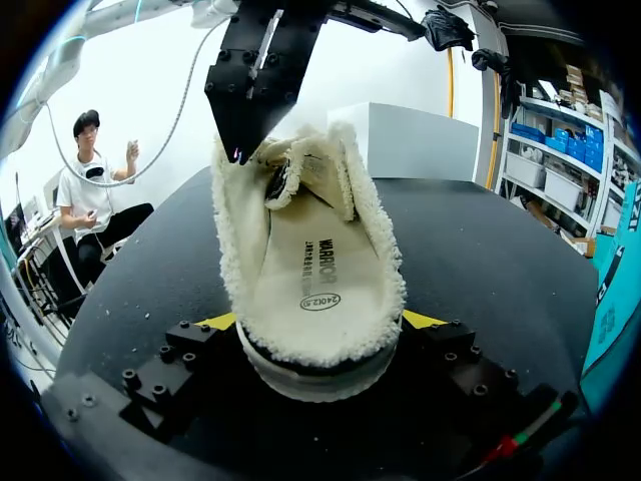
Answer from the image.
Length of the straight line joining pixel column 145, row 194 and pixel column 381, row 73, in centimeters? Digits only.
212.0
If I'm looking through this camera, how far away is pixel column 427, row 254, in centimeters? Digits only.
16.9
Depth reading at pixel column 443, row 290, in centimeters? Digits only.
13.1
